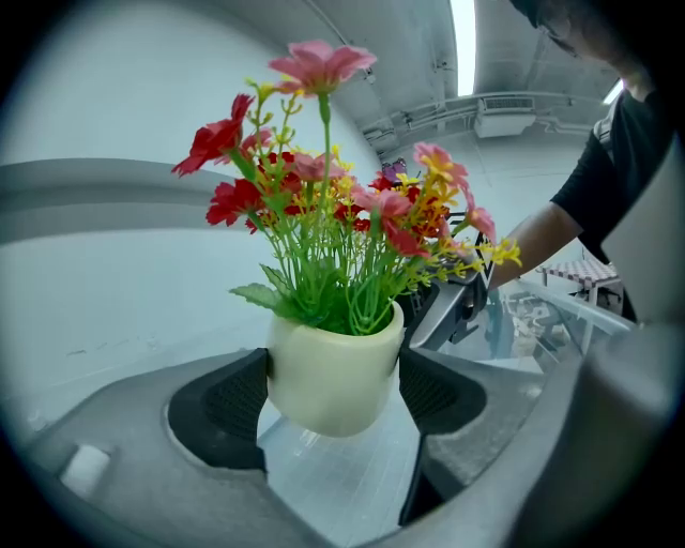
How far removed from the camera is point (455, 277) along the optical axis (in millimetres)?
140

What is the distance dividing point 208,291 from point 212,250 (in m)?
0.159

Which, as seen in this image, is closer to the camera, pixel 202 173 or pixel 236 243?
pixel 202 173

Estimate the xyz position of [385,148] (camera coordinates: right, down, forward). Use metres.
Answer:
(0.823, -2.216, 2.420)

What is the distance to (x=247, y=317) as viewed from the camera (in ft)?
2.069

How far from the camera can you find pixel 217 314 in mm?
525

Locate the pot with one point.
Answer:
(333, 375)

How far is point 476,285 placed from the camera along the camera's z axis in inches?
5.33

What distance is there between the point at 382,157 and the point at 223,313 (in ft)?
10.943

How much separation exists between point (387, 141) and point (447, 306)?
3170 mm

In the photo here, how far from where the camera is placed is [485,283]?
0.137 metres

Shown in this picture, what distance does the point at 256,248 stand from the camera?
0.712m

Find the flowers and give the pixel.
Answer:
(331, 202)

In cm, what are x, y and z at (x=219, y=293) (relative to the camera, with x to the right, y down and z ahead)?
(-46.6, 8.4, 54.6)

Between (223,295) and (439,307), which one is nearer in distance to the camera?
(439,307)

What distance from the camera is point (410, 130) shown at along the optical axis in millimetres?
1968

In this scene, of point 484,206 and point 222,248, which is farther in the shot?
point 484,206

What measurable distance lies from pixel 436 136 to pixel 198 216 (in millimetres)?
3503

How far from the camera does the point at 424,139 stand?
7.181 ft
